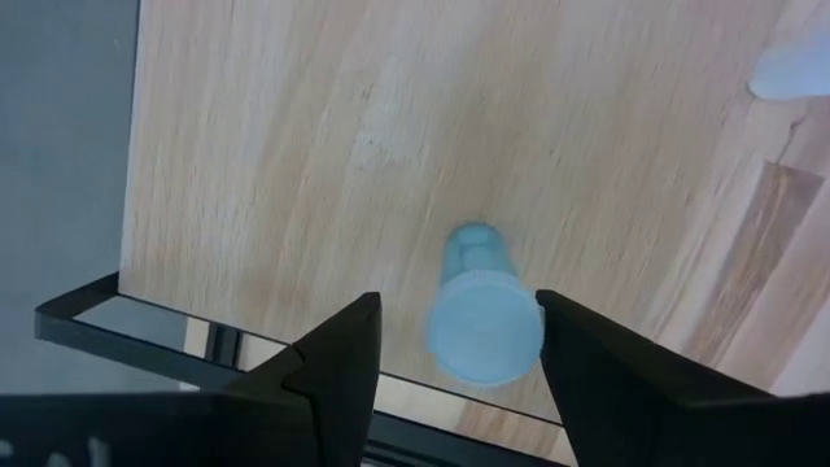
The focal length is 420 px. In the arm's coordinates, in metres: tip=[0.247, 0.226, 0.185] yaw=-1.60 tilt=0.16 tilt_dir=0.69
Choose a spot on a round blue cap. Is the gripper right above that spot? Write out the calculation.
Round blue cap: at (483, 318)
Where the gripper would land: (457, 312)
Offset right in the picture ≈ 0.005 m
Offset up in the picture ≈ 0.006 m
Picture right, in the arm's axes = (cos(yaw), sin(yaw)) = (cos(-1.60), sin(-1.60)) = (-0.029, -1.000)
Picture up, in the arm's axes = (-sin(yaw), cos(yaw)) = (1.000, -0.029)
Move = offset right · picture right + offset up · picture up = 0.005 · (-0.029, -1.000) + 0.006 · (1.000, -0.029) = (0.006, -0.005) m
Target = tip + move = (0.247, 0.226) + (0.006, -0.005) = (0.253, 0.221) m
Length of the move = √(0.006² + (-0.005)²) = 0.008 m
Lined up (within 0.02 m)? 0.008 < 0.02, so yes
